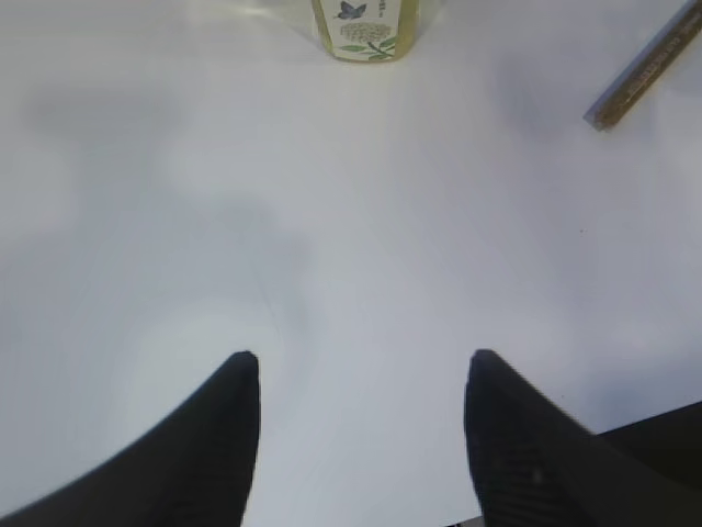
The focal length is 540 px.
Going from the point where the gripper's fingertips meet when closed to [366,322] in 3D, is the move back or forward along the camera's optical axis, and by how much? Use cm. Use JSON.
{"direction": "forward", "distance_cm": 22.4}

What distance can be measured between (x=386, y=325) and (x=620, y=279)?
148 mm

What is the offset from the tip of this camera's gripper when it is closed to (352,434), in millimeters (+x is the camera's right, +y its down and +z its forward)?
(-1, 87, 222)

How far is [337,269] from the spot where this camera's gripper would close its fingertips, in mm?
228

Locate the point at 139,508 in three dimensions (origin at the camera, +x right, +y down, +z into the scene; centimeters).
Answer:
(-2.5, 3.1, 6.4)

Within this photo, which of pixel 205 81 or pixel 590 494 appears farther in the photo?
pixel 205 81

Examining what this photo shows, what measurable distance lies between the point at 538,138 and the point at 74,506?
0.334 metres

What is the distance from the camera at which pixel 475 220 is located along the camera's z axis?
344 mm

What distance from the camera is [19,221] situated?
0.360 metres

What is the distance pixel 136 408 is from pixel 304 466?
0.114 meters

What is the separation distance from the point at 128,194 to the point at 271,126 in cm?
10.4

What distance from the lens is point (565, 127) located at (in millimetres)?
344

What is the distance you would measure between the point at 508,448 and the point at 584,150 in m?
0.293

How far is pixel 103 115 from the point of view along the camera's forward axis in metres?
0.360

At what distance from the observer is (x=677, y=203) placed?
0.339 m

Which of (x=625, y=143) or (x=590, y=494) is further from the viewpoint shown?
(x=625, y=143)

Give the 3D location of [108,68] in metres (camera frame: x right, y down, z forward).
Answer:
(-0.161, -0.117, 0.362)

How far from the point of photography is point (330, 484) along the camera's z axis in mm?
341

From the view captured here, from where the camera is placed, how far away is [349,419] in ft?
1.124

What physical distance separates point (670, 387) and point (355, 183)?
0.231m

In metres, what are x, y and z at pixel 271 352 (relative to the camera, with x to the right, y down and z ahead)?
(-0.051, 0.069, 0.347)

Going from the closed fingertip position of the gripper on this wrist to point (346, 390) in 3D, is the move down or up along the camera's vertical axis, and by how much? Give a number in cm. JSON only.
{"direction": "down", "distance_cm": 6.0}

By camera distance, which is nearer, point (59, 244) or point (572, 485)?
point (572, 485)

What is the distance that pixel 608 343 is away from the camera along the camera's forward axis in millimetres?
337

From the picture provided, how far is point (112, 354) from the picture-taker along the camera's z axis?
0.352 meters
